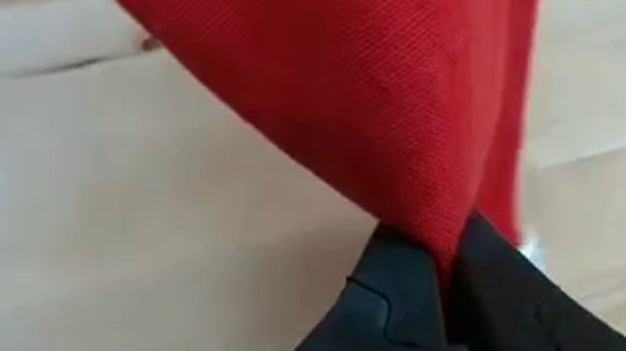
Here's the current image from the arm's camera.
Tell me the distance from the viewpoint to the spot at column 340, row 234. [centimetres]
22.6 centimetres
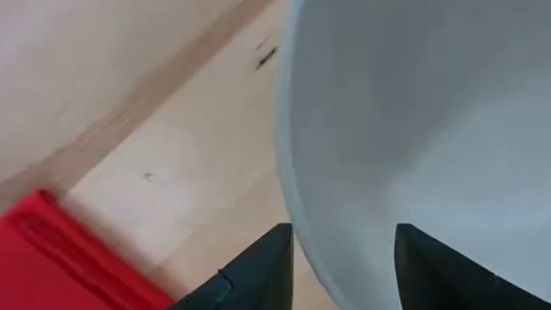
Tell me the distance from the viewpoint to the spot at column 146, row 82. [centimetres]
14.3 centimetres
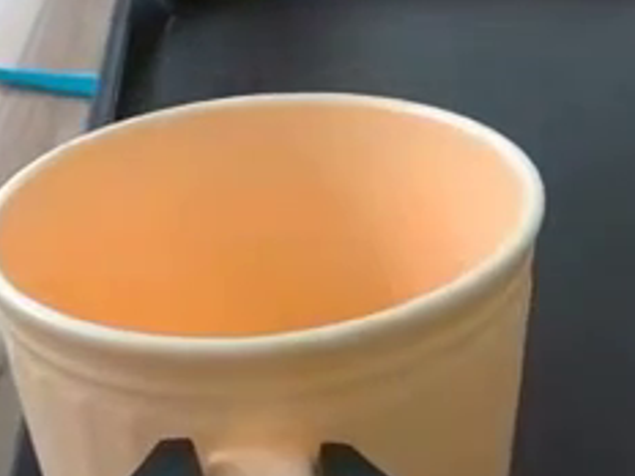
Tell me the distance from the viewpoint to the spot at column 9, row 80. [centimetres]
41.3 centimetres
